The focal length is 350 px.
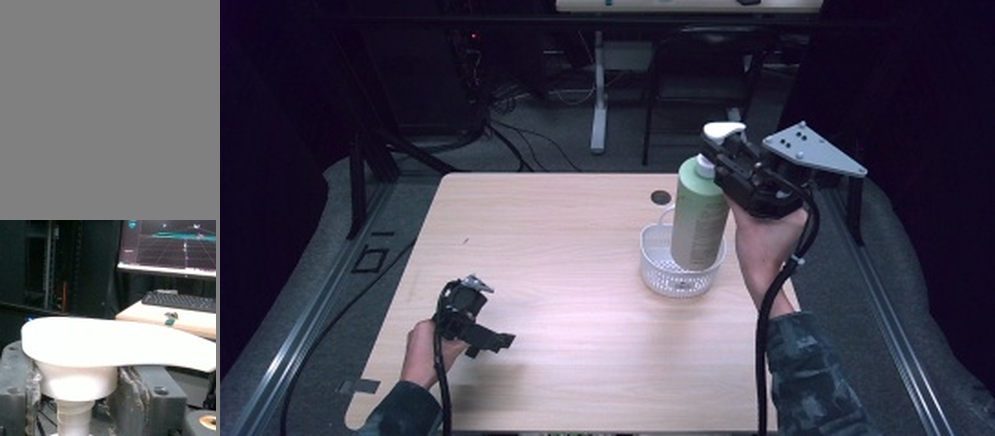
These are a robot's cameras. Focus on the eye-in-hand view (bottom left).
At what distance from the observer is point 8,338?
5.423 feet

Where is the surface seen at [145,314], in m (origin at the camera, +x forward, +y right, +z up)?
(1.359, 0.133, 0.049)

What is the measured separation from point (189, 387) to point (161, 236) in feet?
2.32

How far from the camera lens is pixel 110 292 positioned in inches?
68.34

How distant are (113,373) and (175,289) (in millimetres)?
1696

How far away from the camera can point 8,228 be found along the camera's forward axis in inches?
61.32

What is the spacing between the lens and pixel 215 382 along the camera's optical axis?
1247mm

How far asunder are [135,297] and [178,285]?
1.246 feet

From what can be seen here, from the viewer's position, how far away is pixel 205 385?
171.0 centimetres

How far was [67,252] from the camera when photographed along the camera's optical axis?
2.10 meters

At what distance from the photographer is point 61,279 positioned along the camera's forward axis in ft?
7.09

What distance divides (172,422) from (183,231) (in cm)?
155.9

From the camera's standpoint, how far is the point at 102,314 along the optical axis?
1.79 m

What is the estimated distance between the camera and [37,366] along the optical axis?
0.09m

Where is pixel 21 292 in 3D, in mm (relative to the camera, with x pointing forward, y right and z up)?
(1626, -416, 172)

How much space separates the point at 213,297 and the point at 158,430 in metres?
1.67

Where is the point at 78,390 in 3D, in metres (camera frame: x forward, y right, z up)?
(0.089, -0.008, -0.016)

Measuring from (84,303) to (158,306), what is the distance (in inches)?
23.56
